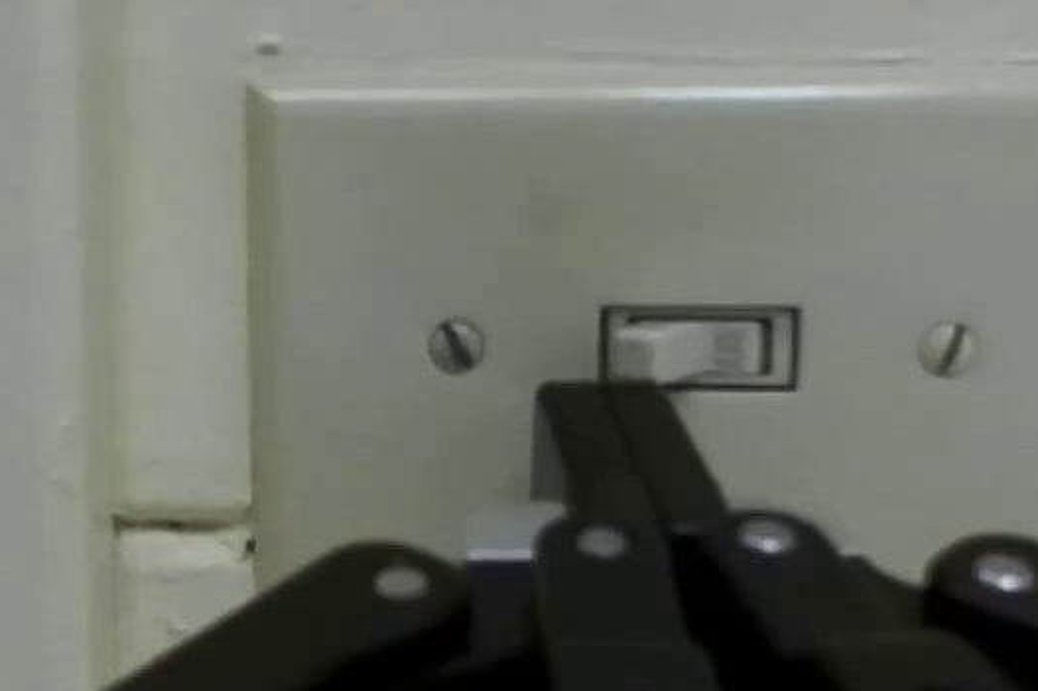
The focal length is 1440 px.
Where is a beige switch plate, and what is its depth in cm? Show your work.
Location: (361, 207)
Endpoints: (721, 70), (727, 479)
Apparent size = sqrt((727 - 721)^2 + (479 - 70)^2) = 409 px
Real size: about 5.0 cm
Distance = focal length * real size / apparent size = 1440 * 5.0 / 409 = 17.6 cm
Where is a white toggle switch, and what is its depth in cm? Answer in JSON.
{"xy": [698, 347], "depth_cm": 17.5}
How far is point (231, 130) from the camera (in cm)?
18.3
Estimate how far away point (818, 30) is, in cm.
17.5
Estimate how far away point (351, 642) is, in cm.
11.1
